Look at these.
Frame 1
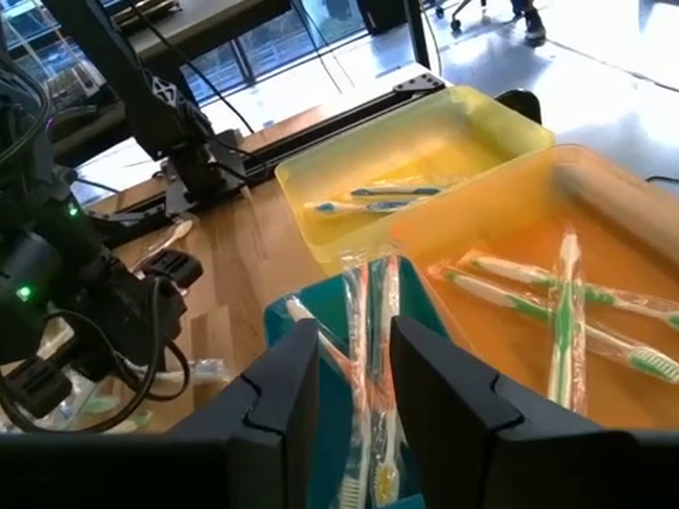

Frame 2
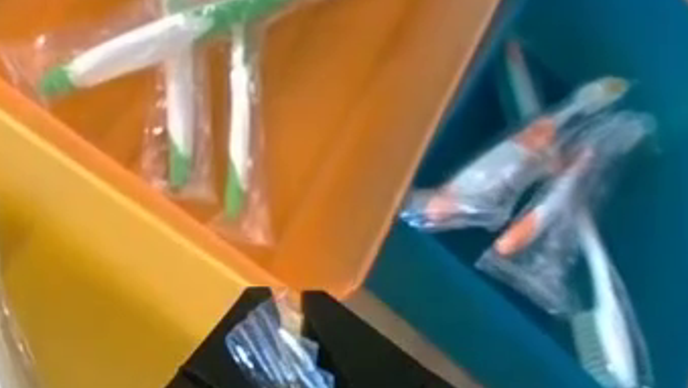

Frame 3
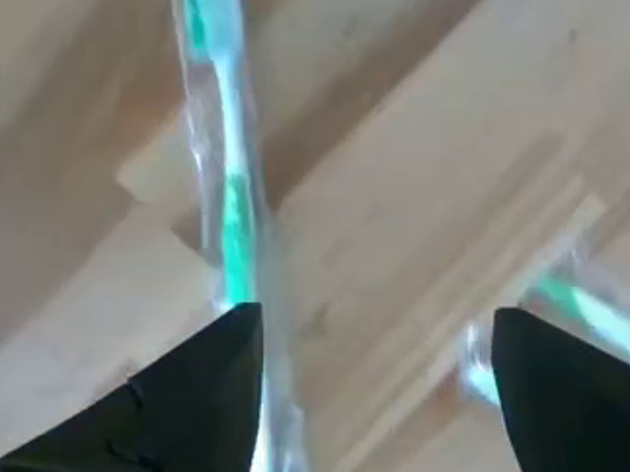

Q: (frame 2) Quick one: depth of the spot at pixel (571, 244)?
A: Somewhere near 22.9 centimetres.
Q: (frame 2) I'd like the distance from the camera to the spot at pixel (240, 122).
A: Maybe 25.4 centimetres.
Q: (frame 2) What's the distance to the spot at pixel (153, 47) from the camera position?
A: Close to 23.3 centimetres.
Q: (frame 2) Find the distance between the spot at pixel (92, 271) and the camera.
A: It's 21.2 centimetres away.
